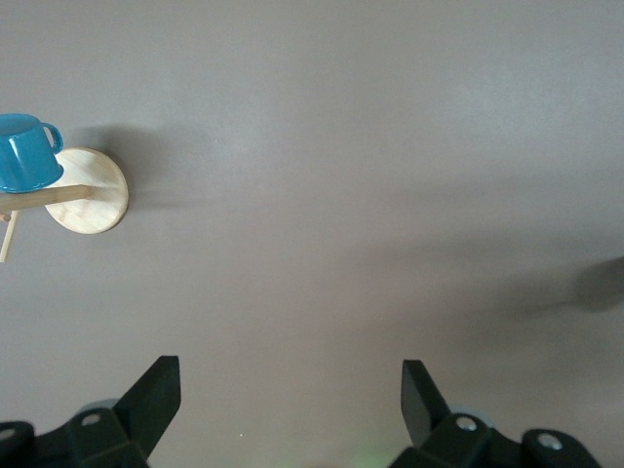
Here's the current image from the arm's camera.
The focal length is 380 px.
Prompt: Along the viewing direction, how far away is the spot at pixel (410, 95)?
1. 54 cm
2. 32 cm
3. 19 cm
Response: 1. 54 cm

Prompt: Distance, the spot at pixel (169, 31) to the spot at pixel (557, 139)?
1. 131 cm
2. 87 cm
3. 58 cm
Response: 3. 58 cm

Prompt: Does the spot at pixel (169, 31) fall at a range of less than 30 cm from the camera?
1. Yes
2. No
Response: 2. No

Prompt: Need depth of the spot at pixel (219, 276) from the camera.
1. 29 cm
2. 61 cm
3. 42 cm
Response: 2. 61 cm

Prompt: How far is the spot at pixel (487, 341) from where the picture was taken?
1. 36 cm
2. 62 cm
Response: 2. 62 cm

